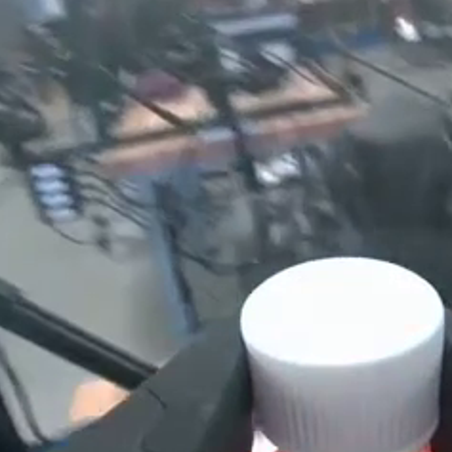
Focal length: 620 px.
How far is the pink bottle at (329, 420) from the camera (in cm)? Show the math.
Physical span ≈ 2.6 cm
Edge pixels: (259, 421), (438, 420)
Span in pixels = √((438 - 259)² + (421 - 420)²) = 179 px
Depth = focal length · physical span / span in pixels = 620 · 2.6 / 179 = 9.0 cm
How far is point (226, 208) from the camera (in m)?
2.270
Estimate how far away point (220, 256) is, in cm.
229.0
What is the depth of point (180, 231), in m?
2.258
